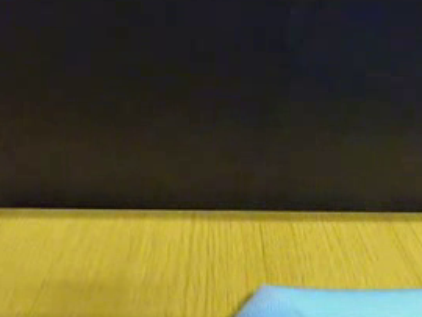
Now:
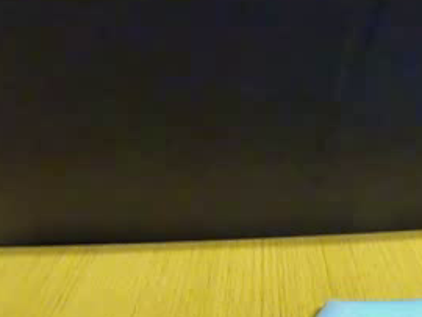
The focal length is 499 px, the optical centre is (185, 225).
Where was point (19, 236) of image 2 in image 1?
out of view
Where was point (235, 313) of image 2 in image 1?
[155, 292]
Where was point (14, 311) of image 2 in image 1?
out of view
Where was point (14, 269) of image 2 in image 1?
out of view
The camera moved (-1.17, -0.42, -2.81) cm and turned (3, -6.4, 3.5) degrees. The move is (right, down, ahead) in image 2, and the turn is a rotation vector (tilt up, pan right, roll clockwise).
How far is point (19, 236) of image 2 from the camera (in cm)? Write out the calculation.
Match in image 1: out of view, so can't triangulate
Depth ~ 30.5 cm
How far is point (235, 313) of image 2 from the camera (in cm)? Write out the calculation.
Match in image 1: (155, 292)
Lens distortion: too large to triangulate
Depth ~ 24.4 cm
